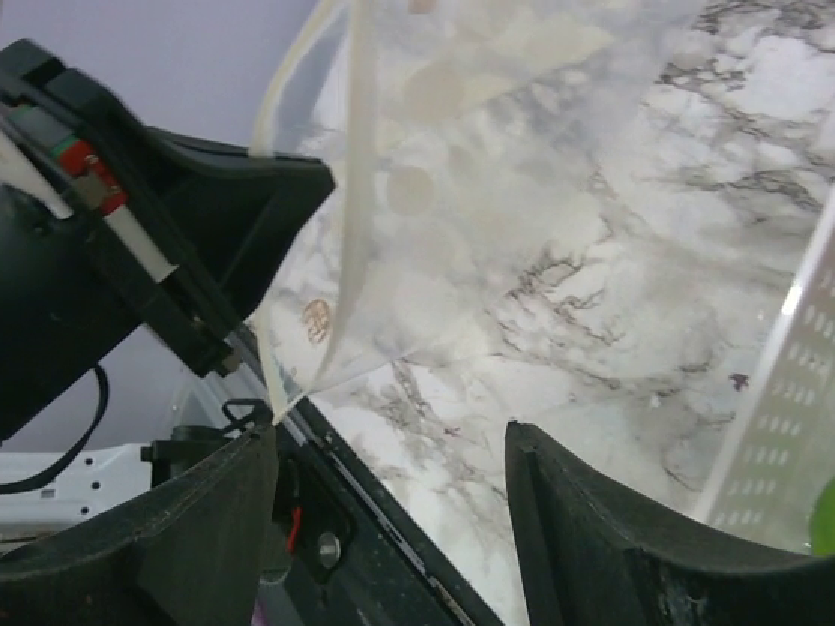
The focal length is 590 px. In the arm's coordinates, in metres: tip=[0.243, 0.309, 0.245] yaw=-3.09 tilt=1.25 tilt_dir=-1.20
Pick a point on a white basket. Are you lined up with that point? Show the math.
White basket: pixel (810, 418)
Where the gripper would land, going straight down: (708, 474)
Gap right in the picture: about 0.052 m
Gap up in the picture: about 0.023 m
Picture right, in the arm's axes = (cos(yaw), sin(yaw)) = (cos(-3.09), sin(-3.09)) = (-0.999, -0.052)
Picture up, in the arm's axes = (-sin(yaw), cos(yaw)) = (0.052, -0.999)
Move = gap right * picture right + gap up * picture up = 0.052 * (-0.999, -0.052) + 0.023 * (0.052, -0.999) = (-0.051, -0.026) m
Goal = tip + move = (0.243, 0.309) + (-0.051, -0.026) = (0.192, 0.283) m
Distance to move = sqrt((-0.051)^2 + (-0.026)^2) = 0.057 m
Lined up (within 0.02 m)? 0.057 >= 0.02, so no
